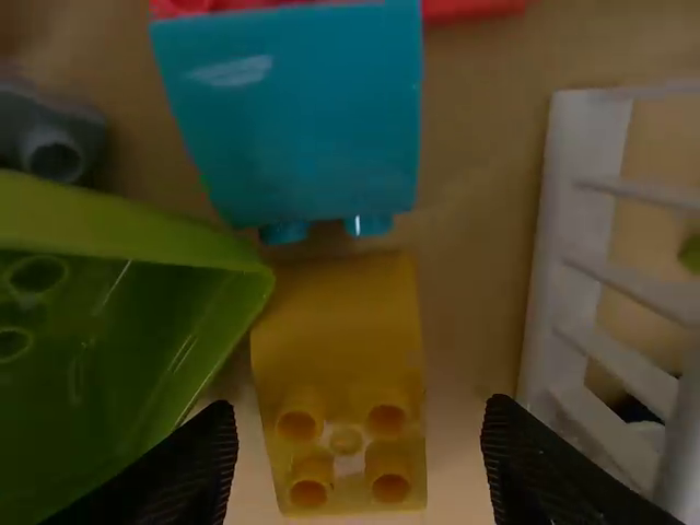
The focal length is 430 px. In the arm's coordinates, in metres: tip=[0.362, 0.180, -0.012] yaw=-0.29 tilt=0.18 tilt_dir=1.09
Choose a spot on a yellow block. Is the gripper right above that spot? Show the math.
Yellow block: at (342, 350)
Spot straight below the gripper: (361, 421)
Offset right in the image ≈ -0.004 m
Offset up in the image ≈ 0.024 m
Image right, in the arm's axes = (cos(yaw), sin(yaw)) = (cos(-0.29), sin(-0.29)) = (0.958, -0.286)
Image up, in the arm's axes = (-sin(yaw), cos(yaw)) = (0.286, 0.958)
Move = offset right × image right + offset up × image up = -0.004 × (0.958, -0.286) + 0.024 × (0.286, 0.958) = (0.003, 0.024) m
New position = tip + move = (0.362, 0.180) + (0.003, 0.024) = (0.365, 0.204) m
Distance to move = √(0.003² + 0.024²) = 0.024 m
Lined up (within 0.02 m)? 0.024 ≥ 0.02, so no
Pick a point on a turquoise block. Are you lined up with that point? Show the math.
Turquoise block: at (307, 119)
Spot straight below the gripper: (361, 421)
Offset right in the image ≈ -0.008 m
Offset up in the image ≈ 0.063 m
Image right, in the arm's axes = (cos(yaw), sin(yaw)) = (cos(-0.29), sin(-0.29)) = (0.958, -0.286)
Image up, in the arm's axes = (-sin(yaw), cos(yaw)) = (0.286, 0.958)
Move = offset right × image right + offset up × image up = -0.008 × (0.958, -0.286) + 0.063 × (0.286, 0.958) = (0.010, 0.063) m
New position = tip + move = (0.362, 0.180) + (0.010, 0.063) = (0.372, 0.243) m
Distance to move = √(0.010² + 0.063²) = 0.064 m
Lined up (within 0.02 m)? 0.064 ≥ 0.02, so no
